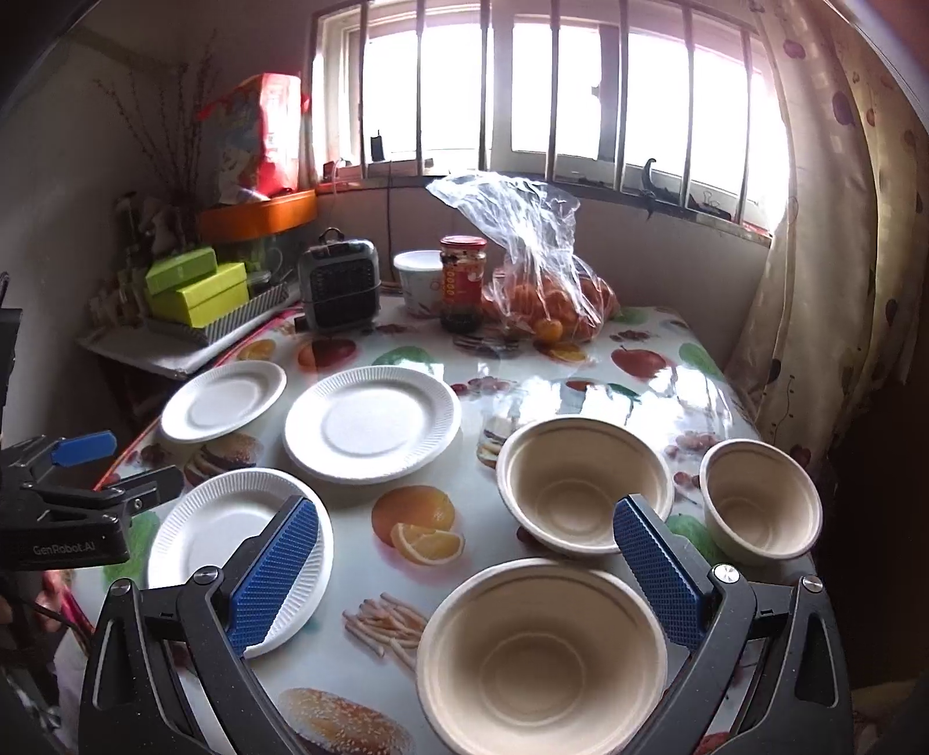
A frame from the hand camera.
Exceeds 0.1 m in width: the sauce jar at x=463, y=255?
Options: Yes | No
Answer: No
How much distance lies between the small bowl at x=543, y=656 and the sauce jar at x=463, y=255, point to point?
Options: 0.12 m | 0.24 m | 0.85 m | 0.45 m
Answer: 0.45 m
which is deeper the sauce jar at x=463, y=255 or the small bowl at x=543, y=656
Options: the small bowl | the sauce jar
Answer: the sauce jar
